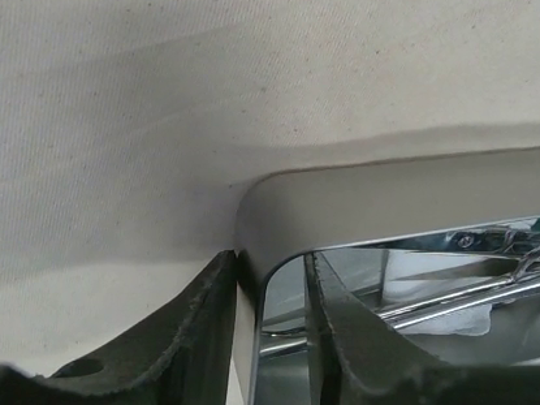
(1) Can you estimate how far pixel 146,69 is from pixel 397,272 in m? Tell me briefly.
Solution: Close to 0.109 meters.
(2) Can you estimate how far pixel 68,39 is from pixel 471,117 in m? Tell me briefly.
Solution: Close to 0.108 meters.
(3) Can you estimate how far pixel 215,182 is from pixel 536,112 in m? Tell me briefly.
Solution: Close to 0.099 meters.
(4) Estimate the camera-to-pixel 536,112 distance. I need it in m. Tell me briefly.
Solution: 0.148 meters, roughly.
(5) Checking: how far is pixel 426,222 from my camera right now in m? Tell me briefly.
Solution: Pixel 426,222 sits about 0.133 meters away.
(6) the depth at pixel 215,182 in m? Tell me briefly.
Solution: 0.137 meters.
